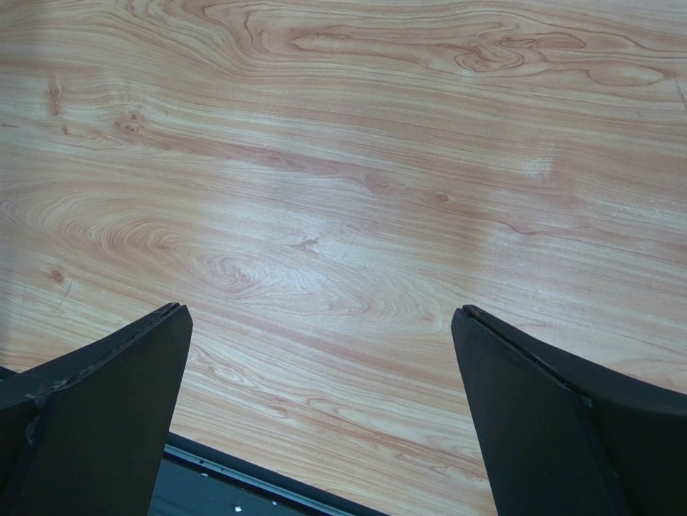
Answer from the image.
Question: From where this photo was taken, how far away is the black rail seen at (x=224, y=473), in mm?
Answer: Maybe 417 millimetres.

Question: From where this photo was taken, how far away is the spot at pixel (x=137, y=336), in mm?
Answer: Maybe 110 millimetres.

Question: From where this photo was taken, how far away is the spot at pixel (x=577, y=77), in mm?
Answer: Maybe 313 millimetres.

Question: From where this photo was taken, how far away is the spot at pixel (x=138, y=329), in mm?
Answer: Maybe 115 millimetres.

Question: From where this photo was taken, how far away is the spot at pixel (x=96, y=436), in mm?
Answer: Maybe 88 millimetres.

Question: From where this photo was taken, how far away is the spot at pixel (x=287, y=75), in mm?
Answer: Maybe 360 millimetres.

